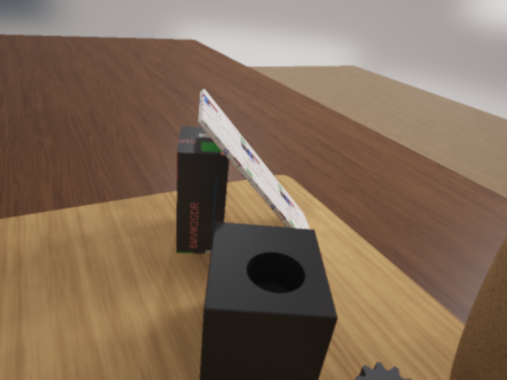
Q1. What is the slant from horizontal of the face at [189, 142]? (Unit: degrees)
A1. 0°.

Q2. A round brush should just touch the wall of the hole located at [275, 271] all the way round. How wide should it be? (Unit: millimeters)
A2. 29 mm.

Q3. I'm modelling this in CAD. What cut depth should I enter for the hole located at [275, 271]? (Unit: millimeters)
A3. 22 mm.

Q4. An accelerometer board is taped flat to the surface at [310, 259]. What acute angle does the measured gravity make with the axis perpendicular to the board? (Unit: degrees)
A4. 0°.

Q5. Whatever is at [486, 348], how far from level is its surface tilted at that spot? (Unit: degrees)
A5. 86°.

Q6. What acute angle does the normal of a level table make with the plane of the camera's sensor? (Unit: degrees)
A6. 30°.

